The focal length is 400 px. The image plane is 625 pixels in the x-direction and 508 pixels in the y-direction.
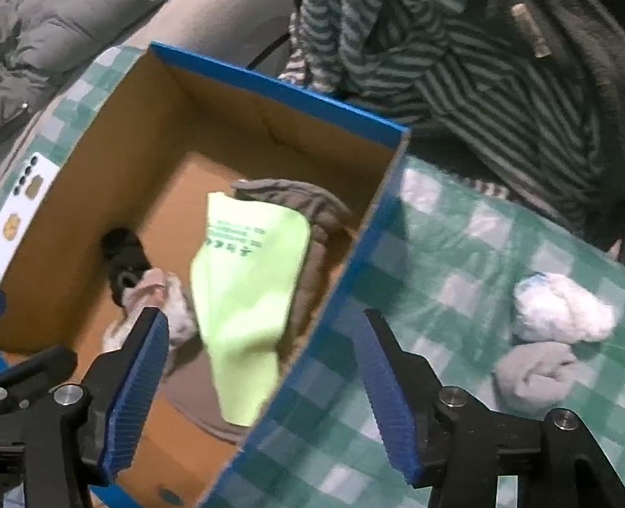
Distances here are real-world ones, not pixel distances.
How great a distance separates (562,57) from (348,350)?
351mm

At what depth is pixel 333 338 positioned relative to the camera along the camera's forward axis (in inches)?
12.49

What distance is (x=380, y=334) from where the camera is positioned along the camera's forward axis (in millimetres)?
108

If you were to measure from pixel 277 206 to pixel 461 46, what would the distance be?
32.6 centimetres

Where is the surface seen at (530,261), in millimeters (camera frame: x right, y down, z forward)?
(184, 10, 304)

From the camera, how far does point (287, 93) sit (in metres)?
0.252

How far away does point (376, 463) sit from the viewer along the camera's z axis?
289mm

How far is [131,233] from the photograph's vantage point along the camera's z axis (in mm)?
349

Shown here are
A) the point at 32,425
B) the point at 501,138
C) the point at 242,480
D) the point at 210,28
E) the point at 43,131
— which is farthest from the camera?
the point at 210,28

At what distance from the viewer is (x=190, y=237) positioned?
354 mm

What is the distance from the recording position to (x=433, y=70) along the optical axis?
1.490 ft

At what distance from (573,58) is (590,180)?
0.183 meters

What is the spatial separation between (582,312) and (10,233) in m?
0.580

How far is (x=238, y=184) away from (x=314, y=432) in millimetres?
203

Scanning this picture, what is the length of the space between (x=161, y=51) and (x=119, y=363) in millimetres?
281

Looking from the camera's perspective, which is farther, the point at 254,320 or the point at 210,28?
the point at 210,28

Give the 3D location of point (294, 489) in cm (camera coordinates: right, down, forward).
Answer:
(-0.9, 19.5, 29.3)

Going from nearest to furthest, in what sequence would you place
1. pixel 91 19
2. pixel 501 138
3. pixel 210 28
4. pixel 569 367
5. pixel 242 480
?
pixel 569 367, pixel 242 480, pixel 501 138, pixel 91 19, pixel 210 28

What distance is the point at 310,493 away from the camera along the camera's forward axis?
0.290m

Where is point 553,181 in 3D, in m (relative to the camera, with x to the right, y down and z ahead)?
(0.330, -0.088, 0.472)

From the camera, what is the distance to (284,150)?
1.169 ft

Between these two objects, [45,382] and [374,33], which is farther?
[374,33]

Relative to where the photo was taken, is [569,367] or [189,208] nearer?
[569,367]
